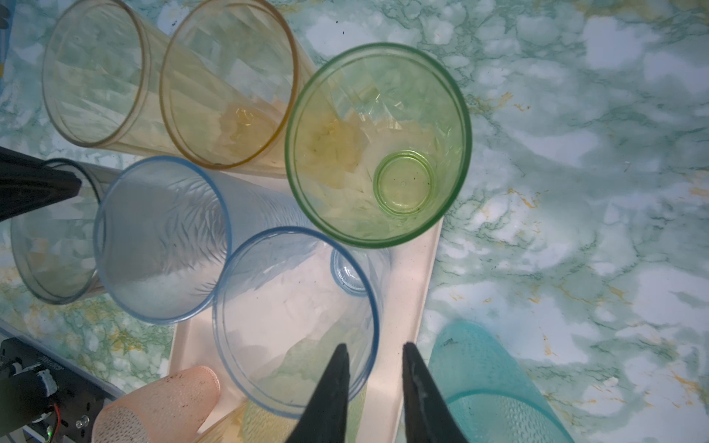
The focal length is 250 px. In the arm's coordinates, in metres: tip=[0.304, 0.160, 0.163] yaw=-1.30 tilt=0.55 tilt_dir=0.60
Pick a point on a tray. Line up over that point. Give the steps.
Tray: pixel (414, 254)
Where the gripper would land: (375, 343)
Offset right in the picture ≈ 0.015 m
Offset up in the picture ≈ 0.024 m
Picture right, in the arm's axes = (cos(yaw), sin(yaw)) = (cos(-1.30), sin(-1.30)) = (0.267, -0.964)
Picture up, in the arm's axes = (-sin(yaw), cos(yaw)) = (0.964, 0.267)
Move = offset right · picture right + offset up · picture up = 0.015 · (0.267, -0.964) + 0.024 · (0.964, 0.267) = (0.027, -0.008) m
Goal = tip + move = (0.304, 0.160) + (0.027, -0.008) = (0.331, 0.152) m
Length of the move = √(0.027² + (-0.008)²) = 0.028 m
Lined up before moving (within 0.02 m)? 0.028 ≥ 0.02, so no
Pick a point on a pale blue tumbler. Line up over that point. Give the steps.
Pale blue tumbler: pixel (498, 407)
Where the gripper would land: (375, 343)
Offset right in the picture ≈ 0.057 m
Offset up in the picture ≈ -0.035 m
Picture right, in the arm's axes = (cos(yaw), sin(yaw)) = (cos(-1.30), sin(-1.30)) = (0.267, -0.964)
Picture up, in the arm's axes = (-sin(yaw), cos(yaw)) = (0.964, 0.267)
Move = offset right · picture right + offset up · picture up = 0.057 · (0.267, -0.964) + (-0.035) · (0.964, 0.267) = (-0.019, -0.064) m
Goal = tip + move = (0.304, 0.160) + (-0.019, -0.064) = (0.285, 0.096) m
Length of the move = √((-0.019)² + (-0.064)²) = 0.067 m
Lined up before moving (within 0.02 m)? 0.067 ≥ 0.02, so no
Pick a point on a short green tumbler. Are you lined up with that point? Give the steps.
Short green tumbler: pixel (390, 172)
Where the gripper would land: (375, 343)
Offset right in the picture ≈ -0.009 m (as if seen from straight overhead; perspective puts the point's pixel right of the landing spot)
Offset up in the picture ≈ 0.099 m
Picture right, in the arm's axes = (cos(yaw), sin(yaw)) = (cos(-1.30), sin(-1.30)) = (0.267, -0.964)
Picture up, in the arm's axes = (-sin(yaw), cos(yaw)) = (0.964, 0.267)
Move = offset right · picture right + offset up · picture up = -0.009 · (0.267, -0.964) + 0.099 · (0.964, 0.267) = (0.093, 0.035) m
Goal = tip + move = (0.304, 0.160) + (0.093, 0.035) = (0.397, 0.195) m
Length of the move = √(0.093² + 0.035²) = 0.099 m
Lined up (within 0.02 m)? 0.099 ≥ 0.02, so no
